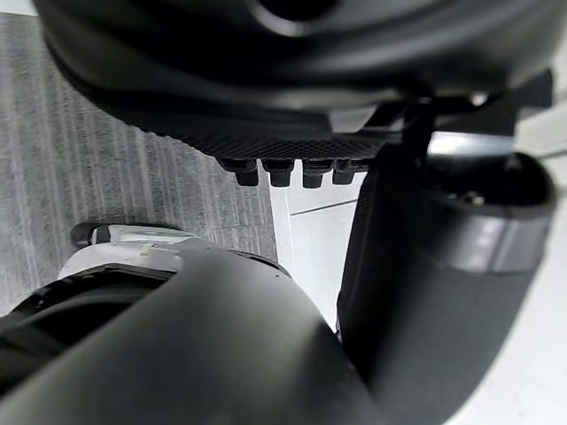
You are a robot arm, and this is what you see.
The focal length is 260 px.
[INFO] farther item, the spot at pixel column 309, row 25 vs the spot at pixel column 152, row 315: The spot at pixel column 152, row 315.
[INFO] farther item, the spot at pixel column 366, row 409 vs the spot at pixel column 76, row 129: The spot at pixel column 76, row 129.
[INFO] farther item, the spot at pixel column 94, row 166 vs the spot at pixel column 118, row 62: The spot at pixel column 94, row 166.
[INFO] depth reading for the spot at pixel column 189, row 142: 67 mm.
[INFO] estimated 3D distance, the spot at pixel column 366, row 409 to the spot at pixel column 94, row 166: 624 mm.
